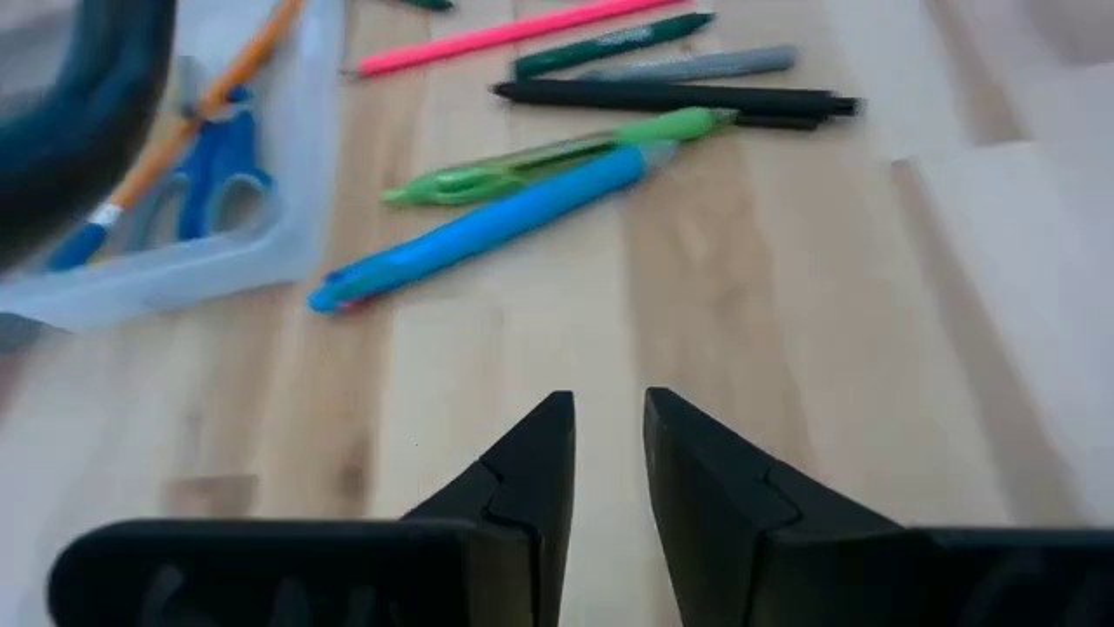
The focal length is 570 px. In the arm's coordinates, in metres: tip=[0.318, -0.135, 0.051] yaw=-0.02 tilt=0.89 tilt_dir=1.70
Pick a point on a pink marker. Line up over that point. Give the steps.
Pink marker: at (411, 54)
Going straight down, the gripper lands at: (637, 493)
Offset right in the picture ≈ -0.093 m
Offset up in the picture ≈ 0.208 m
Picture right, in the arm's axes = (cos(yaw), sin(yaw)) = (cos(-0.02), sin(-0.02)) = (1.000, -0.020)
Picture up, in the arm's axes = (-sin(yaw), cos(yaw)) = (0.020, 1.000)
Move = offset right * picture right + offset up * picture up = -0.093 * (1.000, -0.020) + 0.208 * (0.020, 1.000) = (-0.089, 0.210) m
Goal = tip + move = (0.318, -0.135) + (-0.089, 0.210) = (0.229, 0.075) m
Length of the move = sqrt((-0.089)^2 + 0.210^2) = 0.228 m
Lined up already (within 0.02 m)? 0.228 >= 0.02, so no
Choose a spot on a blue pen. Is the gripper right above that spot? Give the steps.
Blue pen: at (528, 209)
Going straight down, the gripper lands at: (637, 493)
Offset right in the picture ≈ -0.032 m
Offset up in the picture ≈ 0.098 m
Picture right, in the arm's axes = (cos(yaw), sin(yaw)) = (cos(-0.02), sin(-0.02)) = (1.000, -0.020)
Picture up, in the arm's axes = (-sin(yaw), cos(yaw)) = (0.020, 1.000)
Move = offset right * picture right + offset up * picture up = -0.032 * (1.000, -0.020) + 0.098 * (0.020, 1.000) = (-0.030, 0.099) m
Goal = tip + move = (0.318, -0.135) + (-0.030, 0.099) = (0.288, -0.036) m
Length of the move = sqrt((-0.030)^2 + 0.099^2) = 0.103 m
Lined up (within 0.02 m)? 0.103 >= 0.02, so no
